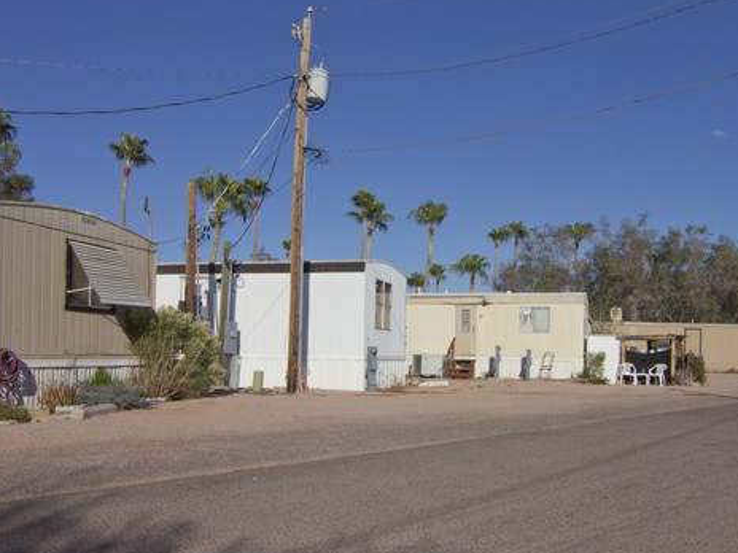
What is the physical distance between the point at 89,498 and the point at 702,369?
26.0 m

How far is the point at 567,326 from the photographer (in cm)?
3055

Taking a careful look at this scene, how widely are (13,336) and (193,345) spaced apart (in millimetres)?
4393

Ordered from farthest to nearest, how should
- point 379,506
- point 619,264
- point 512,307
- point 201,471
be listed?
point 619,264, point 512,307, point 201,471, point 379,506

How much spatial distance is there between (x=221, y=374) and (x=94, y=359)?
136 inches

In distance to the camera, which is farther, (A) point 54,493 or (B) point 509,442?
(B) point 509,442

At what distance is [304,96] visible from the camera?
19.8m

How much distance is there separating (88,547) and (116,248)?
1169cm

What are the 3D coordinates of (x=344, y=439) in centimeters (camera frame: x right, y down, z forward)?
(-33, 225, 1104)

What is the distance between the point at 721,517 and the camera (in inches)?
247

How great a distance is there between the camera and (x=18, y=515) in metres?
6.17

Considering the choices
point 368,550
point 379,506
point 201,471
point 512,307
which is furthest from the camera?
point 512,307

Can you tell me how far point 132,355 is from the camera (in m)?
16.4

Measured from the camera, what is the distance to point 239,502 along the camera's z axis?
264 inches

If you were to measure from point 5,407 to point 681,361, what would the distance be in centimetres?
2411

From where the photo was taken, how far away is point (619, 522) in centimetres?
607

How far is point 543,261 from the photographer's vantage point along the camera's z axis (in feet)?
196

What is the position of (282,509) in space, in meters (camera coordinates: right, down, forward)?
(-0.69, 1.88, 6.49)

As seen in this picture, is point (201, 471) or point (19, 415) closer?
point (201, 471)

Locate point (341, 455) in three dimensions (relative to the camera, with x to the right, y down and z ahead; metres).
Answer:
(-0.33, 2.14, 9.58)

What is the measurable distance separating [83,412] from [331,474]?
5.95m

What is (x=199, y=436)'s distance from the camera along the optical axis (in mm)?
11074

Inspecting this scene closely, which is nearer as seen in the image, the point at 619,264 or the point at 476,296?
the point at 476,296
